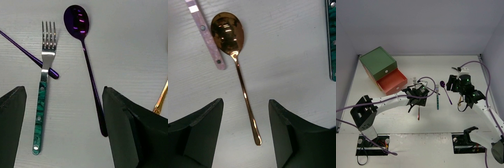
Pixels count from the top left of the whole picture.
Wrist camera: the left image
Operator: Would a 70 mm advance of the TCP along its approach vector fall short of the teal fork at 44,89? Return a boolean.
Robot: True
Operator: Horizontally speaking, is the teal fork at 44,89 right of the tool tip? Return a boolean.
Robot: False
